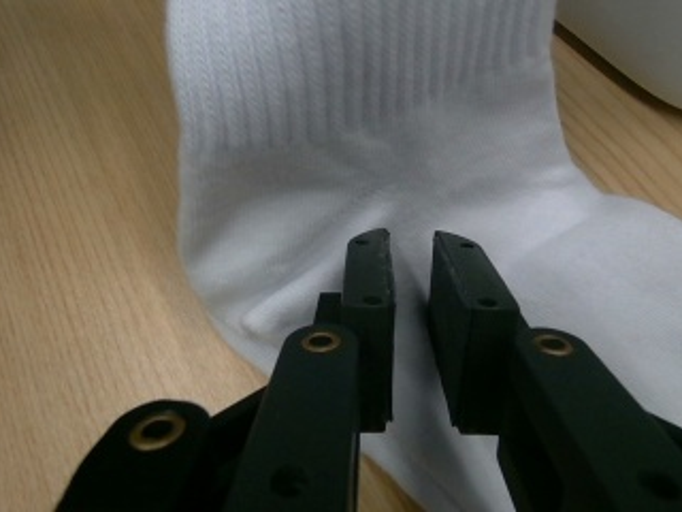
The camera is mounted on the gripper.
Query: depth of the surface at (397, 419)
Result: The depth is 3.5 inches.
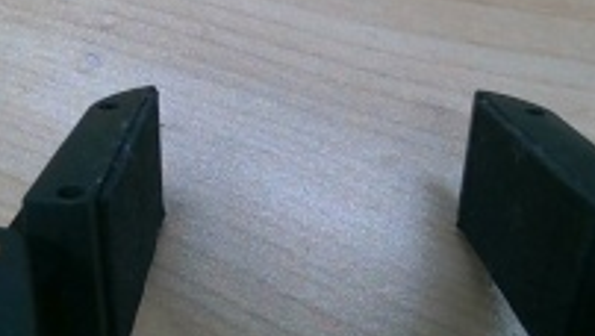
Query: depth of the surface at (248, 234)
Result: The depth is 4.5 inches.
